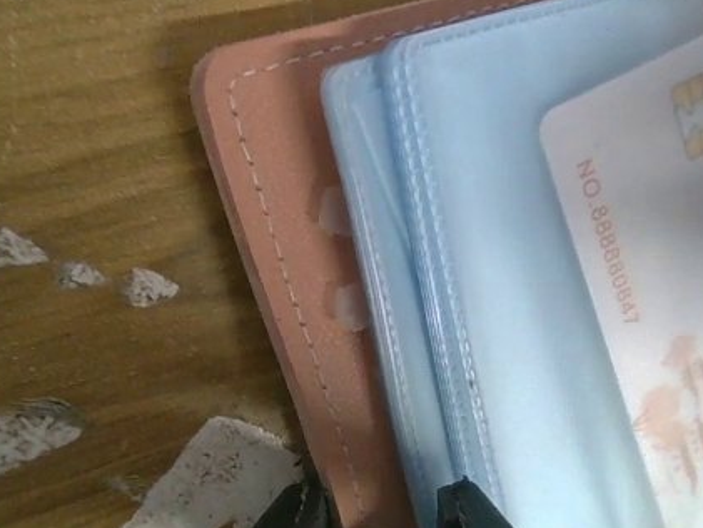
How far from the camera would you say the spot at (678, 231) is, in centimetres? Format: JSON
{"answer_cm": 9.9}
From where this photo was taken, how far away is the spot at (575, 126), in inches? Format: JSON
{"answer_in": 3.5}
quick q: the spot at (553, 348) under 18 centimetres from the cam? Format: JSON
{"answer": true}
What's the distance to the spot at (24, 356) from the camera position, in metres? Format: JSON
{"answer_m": 0.075}
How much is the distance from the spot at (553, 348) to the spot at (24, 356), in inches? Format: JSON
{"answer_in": 2.8}
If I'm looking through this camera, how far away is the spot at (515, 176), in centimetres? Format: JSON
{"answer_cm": 8.8}
